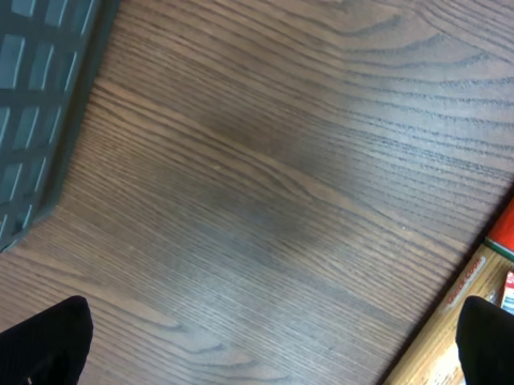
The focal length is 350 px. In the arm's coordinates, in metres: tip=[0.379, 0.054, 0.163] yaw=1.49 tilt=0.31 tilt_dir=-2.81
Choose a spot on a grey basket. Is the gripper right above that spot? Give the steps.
Grey basket: pixel (14, 49)
Where the gripper would land: (296, 198)
Error right in the picture ≈ -0.133 m
Error up in the picture ≈ 0.088 m
Picture right, in the arm's axes = (cos(yaw), sin(yaw)) = (cos(1.49), sin(1.49)) = (0.081, 0.997)
Picture up, in the arm's axes = (-sin(yaw), cos(yaw)) = (-0.997, 0.081)
Move = error right · picture right + error up · picture up = -0.133 · (0.081, 0.997) + 0.088 · (-0.997, 0.081) = (-0.099, -0.125) m
Goal = tip + move = (0.379, 0.054) + (-0.099, -0.125) = (0.280, -0.071) m
Distance to move = √((-0.099)² + (-0.125)²) = 0.159 m
Lined up (within 0.02 m)? 0.159 ≥ 0.02, so no
